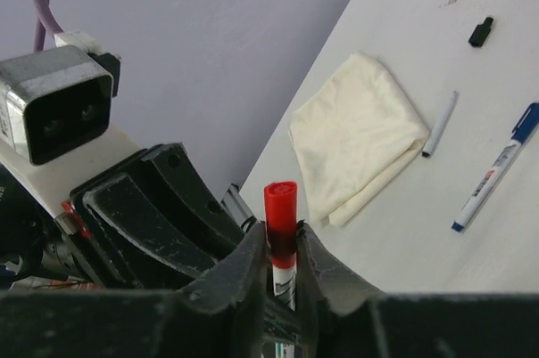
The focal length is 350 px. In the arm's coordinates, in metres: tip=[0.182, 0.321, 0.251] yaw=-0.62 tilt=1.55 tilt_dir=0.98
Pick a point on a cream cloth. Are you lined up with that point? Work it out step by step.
Cream cloth: pixel (358, 132)
Spot straight below the gripper: (516, 324)
Gap right in the picture: about -0.099 m
Gap up in the picture: about 0.281 m
Picture right, in the arm's axes = (cos(yaw), sin(yaw)) = (cos(-0.62), sin(-0.62)) = (0.814, -0.581)
Picture up, in the arm's axes = (-sin(yaw), cos(yaw)) = (0.581, 0.814)
Move = gap right * picture right + gap up * picture up = -0.099 * (0.814, -0.581) + 0.281 * (0.581, 0.814) = (0.083, 0.286) m
New position = tip + move = (0.182, 0.321) + (0.083, 0.286) = (0.265, 0.607) m
Distance to move = sqrt(0.083^2 + 0.286^2) = 0.298 m
Lined up (within 0.02 m)? 0.298 >= 0.02, so no
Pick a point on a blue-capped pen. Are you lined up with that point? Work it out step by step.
Blue-capped pen: pixel (532, 117)
Spot straight below the gripper: (516, 324)
Gap right in the picture: about 0.082 m
Gap up in the picture: about 0.162 m
Picture right, in the arm's axes = (cos(yaw), sin(yaw)) = (cos(-0.62), sin(-0.62)) = (0.814, -0.581)
Picture up, in the arm's axes = (-sin(yaw), cos(yaw)) = (0.581, 0.814)
Move = gap right * picture right + gap up * picture up = 0.082 * (0.814, -0.581) + 0.162 * (0.581, 0.814) = (0.161, 0.084) m
New position = tip + move = (0.182, 0.321) + (0.161, 0.084) = (0.343, 0.405) m
Distance to move = sqrt(0.161^2 + 0.084^2) = 0.182 m
Lined up (within 0.02 m)? 0.182 >= 0.02, so no
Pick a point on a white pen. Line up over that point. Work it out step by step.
White pen: pixel (429, 148)
Spot straight below the gripper: (516, 324)
Gap right in the picture: about -0.015 m
Gap up in the picture: about 0.195 m
Picture right, in the arm's axes = (cos(yaw), sin(yaw)) = (cos(-0.62), sin(-0.62)) = (0.814, -0.581)
Picture up, in the arm's axes = (-sin(yaw), cos(yaw)) = (0.581, 0.814)
Move = gap right * picture right + gap up * picture up = -0.015 * (0.814, -0.581) + 0.195 * (0.581, 0.814) = (0.101, 0.167) m
New position = tip + move = (0.182, 0.321) + (0.101, 0.167) = (0.283, 0.488) m
Distance to move = sqrt(0.101^2 + 0.167^2) = 0.195 m
Lined up before moving (within 0.02 m)? 0.195 >= 0.02, so no
